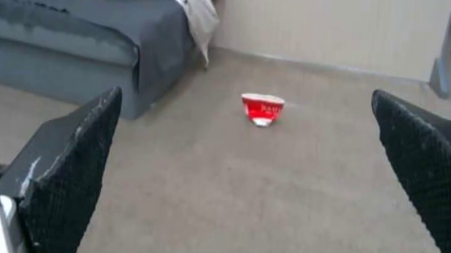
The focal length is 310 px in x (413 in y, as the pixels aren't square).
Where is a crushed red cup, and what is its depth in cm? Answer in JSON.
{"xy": [262, 108], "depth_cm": 112.7}
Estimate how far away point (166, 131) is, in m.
1.088
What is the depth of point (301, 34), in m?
1.578
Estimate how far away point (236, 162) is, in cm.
97.0
